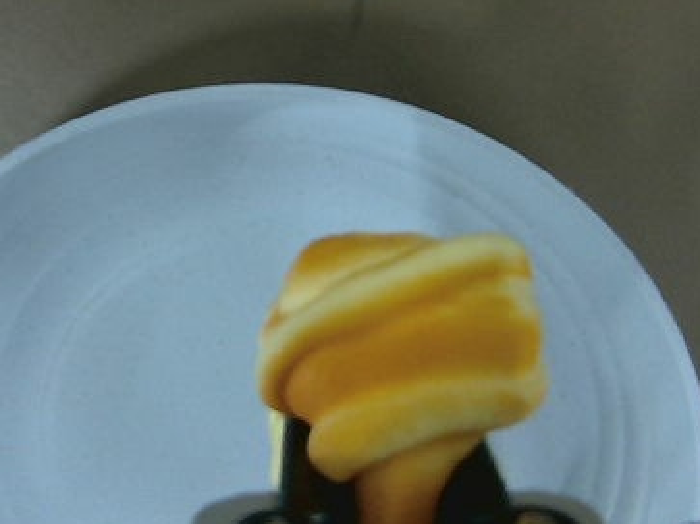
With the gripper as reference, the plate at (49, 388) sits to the left.
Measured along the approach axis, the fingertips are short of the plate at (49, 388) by 65 millimetres.
